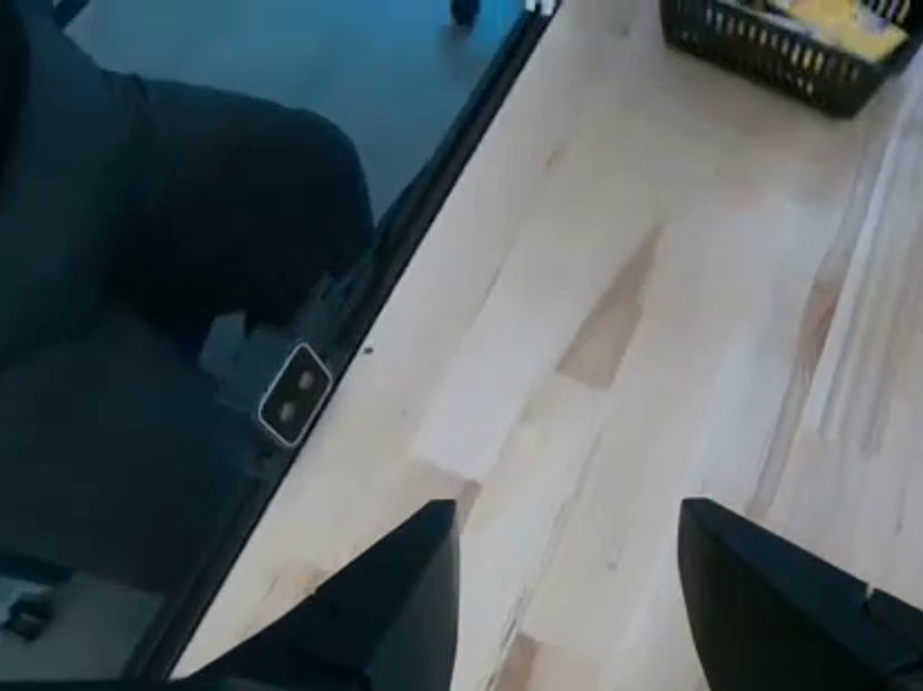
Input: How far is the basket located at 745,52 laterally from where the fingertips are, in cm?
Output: 12.7 cm right
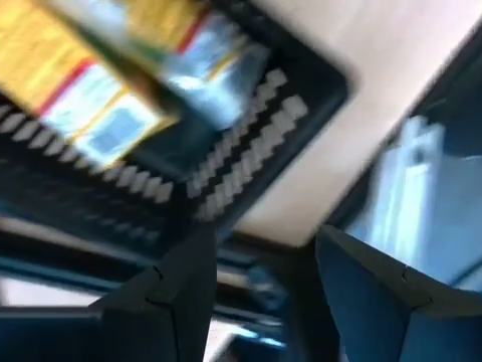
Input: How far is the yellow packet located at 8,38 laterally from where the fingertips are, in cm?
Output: 8.5 cm left
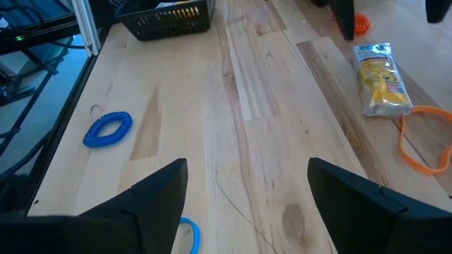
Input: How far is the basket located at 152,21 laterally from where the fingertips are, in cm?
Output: 13.3 cm left
